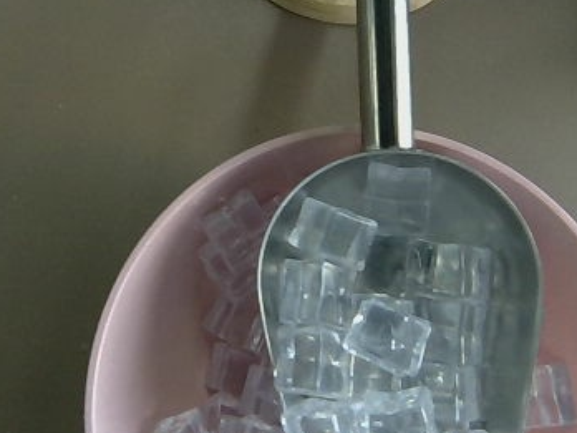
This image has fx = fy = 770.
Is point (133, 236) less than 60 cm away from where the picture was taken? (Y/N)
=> Y
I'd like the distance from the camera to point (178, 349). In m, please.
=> 0.330 m
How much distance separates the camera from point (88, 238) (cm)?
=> 36.7 cm
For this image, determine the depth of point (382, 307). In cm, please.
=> 28.3 cm
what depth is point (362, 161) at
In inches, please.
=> 10.8 in
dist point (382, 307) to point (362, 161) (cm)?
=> 5.4 cm
